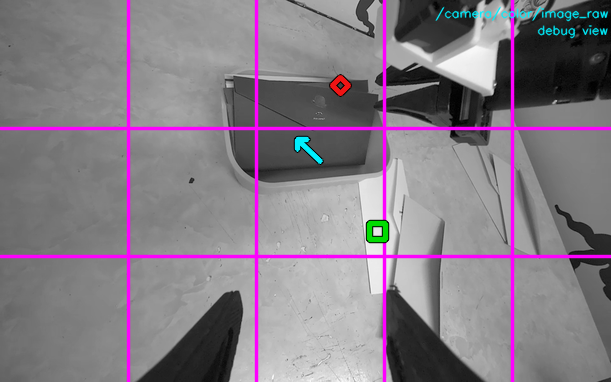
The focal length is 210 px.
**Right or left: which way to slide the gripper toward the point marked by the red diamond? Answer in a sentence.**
Compared with the jaws, the point marked by the red diamond is off to the right.

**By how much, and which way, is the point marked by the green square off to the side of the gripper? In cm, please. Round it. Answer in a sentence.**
I need to move sideways to line up with the point marked by the green square, and the move is 11 centimetres right.

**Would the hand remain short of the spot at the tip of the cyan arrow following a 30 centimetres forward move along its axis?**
no

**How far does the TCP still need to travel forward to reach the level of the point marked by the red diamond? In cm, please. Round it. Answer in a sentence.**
The remaining forward travel before the fingers are even with the point marked by the red diamond is 28 centimetres.

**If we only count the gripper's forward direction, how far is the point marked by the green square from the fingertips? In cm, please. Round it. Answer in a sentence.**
Measured along the approach axis, the fingertips are short of the point marked by the green square by 22 centimetres.

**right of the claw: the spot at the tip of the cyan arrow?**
no

